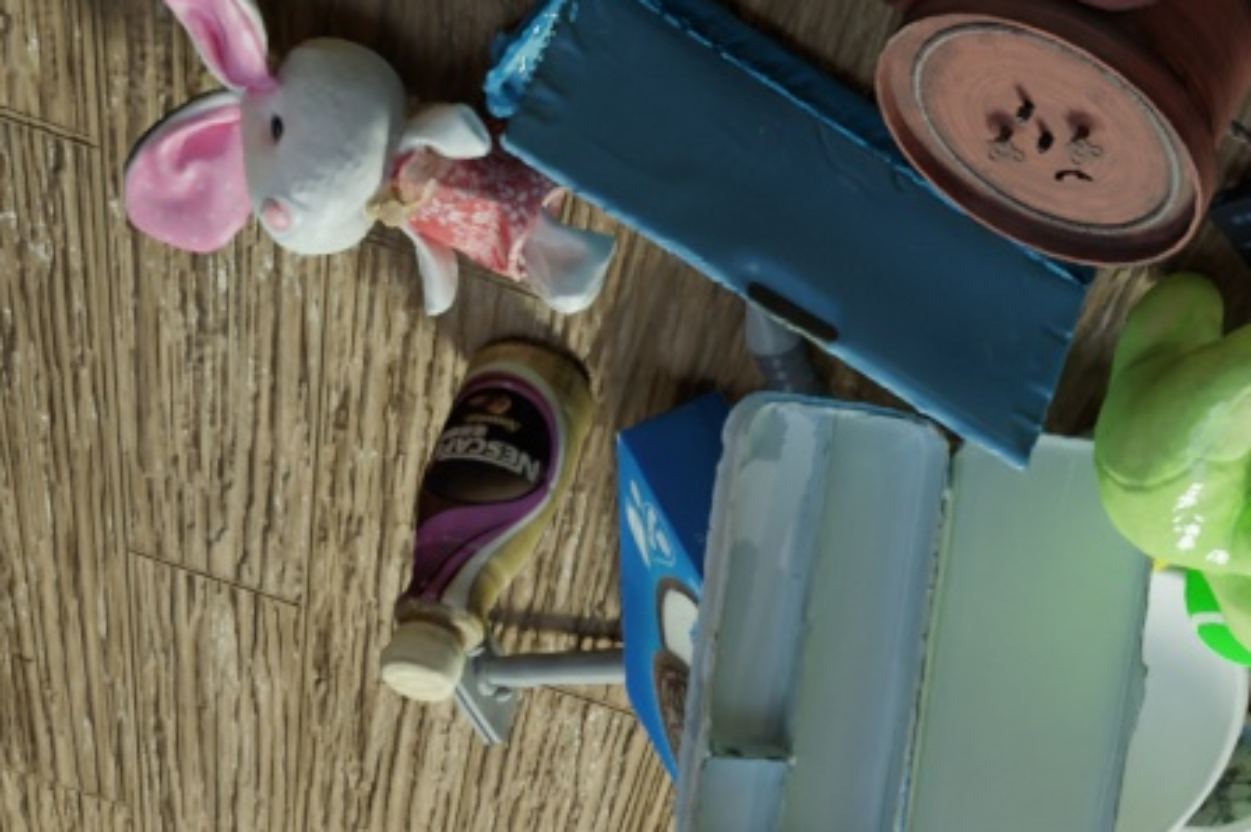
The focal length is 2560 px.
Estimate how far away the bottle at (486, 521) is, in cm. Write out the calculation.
Edges: (554, 344), (395, 693)
True span ~ 16.5 cm
Apparent span = sqrt((554 - 395)**2 + (693 - 344)**2) = 384 px
Distance = focal length * true span / apparent span = 2560 * 16.5 / 384 = 110.0 cm
